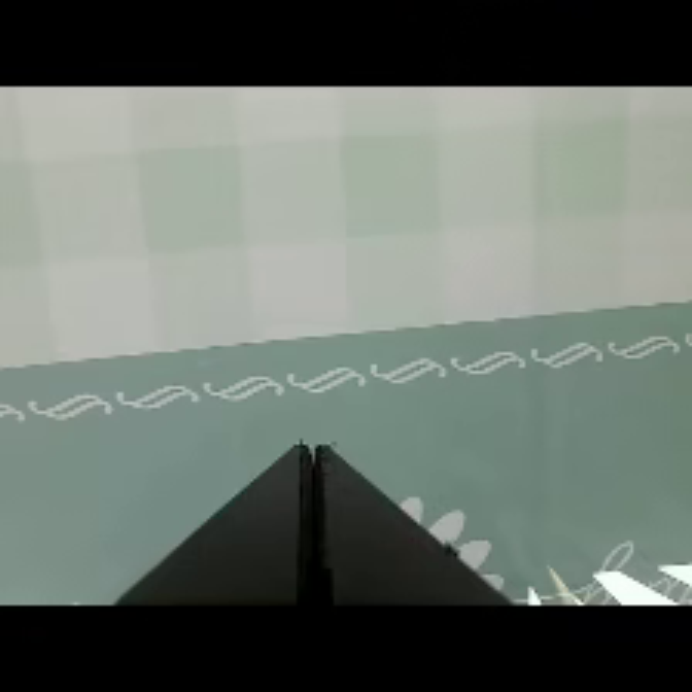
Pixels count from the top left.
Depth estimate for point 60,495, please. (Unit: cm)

Its depth is about 31.0 centimeters.

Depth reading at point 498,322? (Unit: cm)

It's about 31.7 centimeters away.

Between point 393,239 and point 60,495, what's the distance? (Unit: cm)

Around 17.5 centimeters.

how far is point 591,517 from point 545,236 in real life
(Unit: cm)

roughly 13.0 centimeters

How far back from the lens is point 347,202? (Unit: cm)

Roughly 29.9 centimeters.

